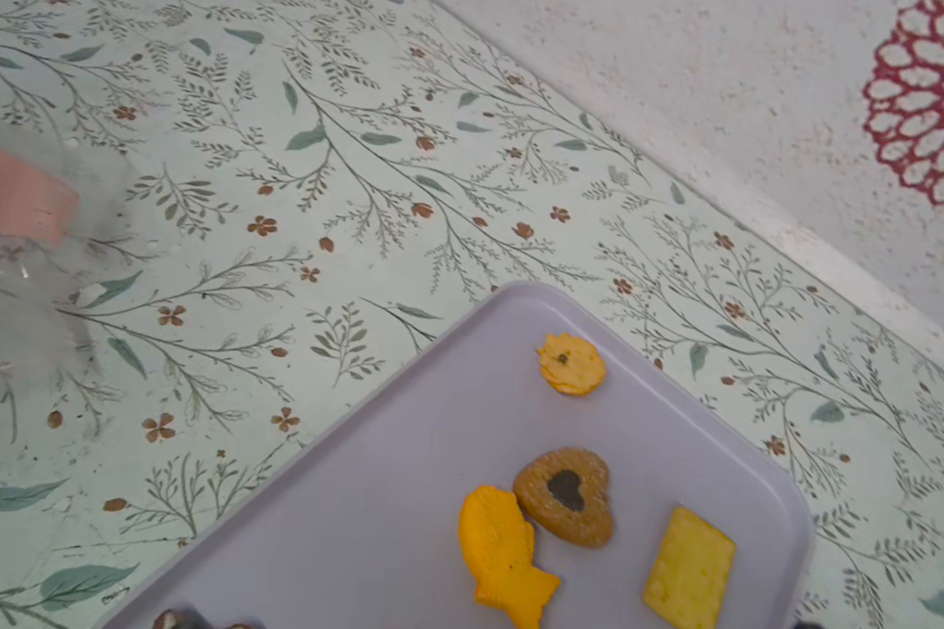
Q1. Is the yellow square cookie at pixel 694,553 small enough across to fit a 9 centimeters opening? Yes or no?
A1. yes

